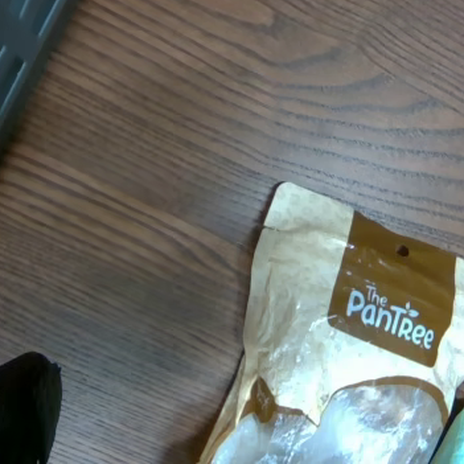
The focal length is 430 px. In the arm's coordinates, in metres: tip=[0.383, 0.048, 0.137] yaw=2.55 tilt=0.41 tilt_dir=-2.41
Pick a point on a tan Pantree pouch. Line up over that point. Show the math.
Tan Pantree pouch: pixel (377, 313)
Where the gripper would land: (229, 272)
Offset right in the picture ~ 0.072 m
Offset up in the picture ~ -0.016 m
Picture right, in the arm's axes = (cos(yaw), sin(yaw)) = (cos(2.55), sin(2.55)) = (-0.830, 0.558)
Picture up, in the arm's axes = (-sin(yaw), cos(yaw)) = (-0.558, -0.830)
Move = offset right * picture right + offset up * picture up = 0.072 * (-0.830, 0.558) + (-0.016) * (-0.558, -0.830) = (-0.051, 0.053) m
New position = tip + move = (0.383, 0.048) + (-0.051, 0.053) = (0.332, 0.101) m
Length of the move = sqrt((-0.051)**2 + 0.053**2) = 0.074 m
Lined up before moving (within 0.02 m)? 0.074 >= 0.02, so no
